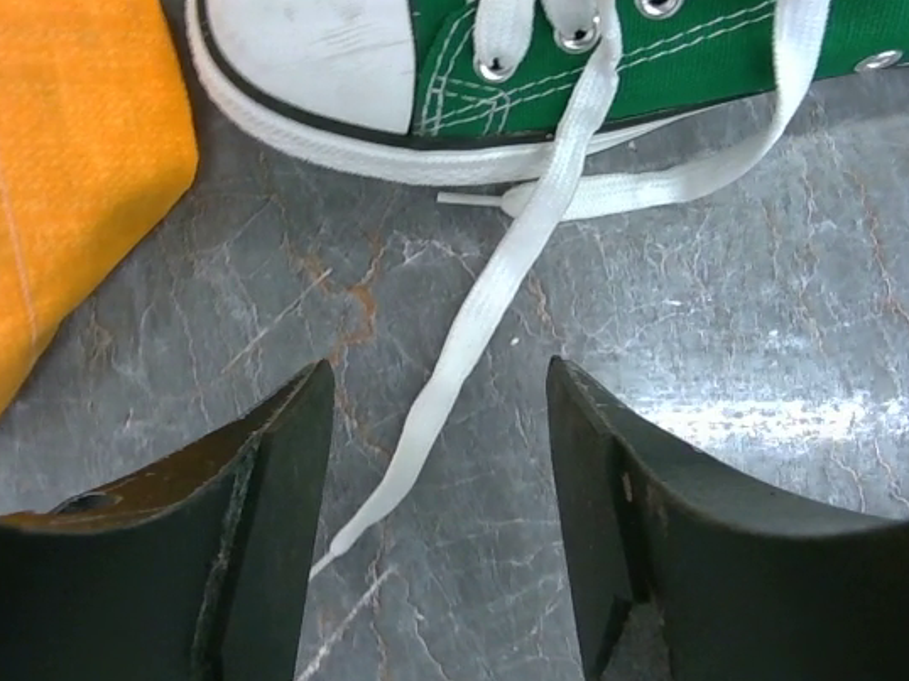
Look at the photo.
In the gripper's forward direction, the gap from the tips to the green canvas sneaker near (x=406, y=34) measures 5.5 centimetres.
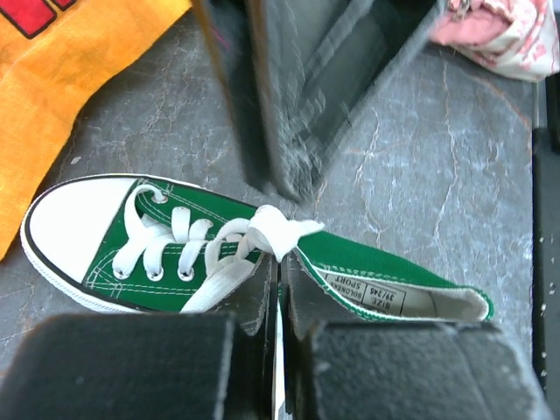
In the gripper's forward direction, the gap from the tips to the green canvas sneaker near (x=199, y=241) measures 1.9 centimetres.
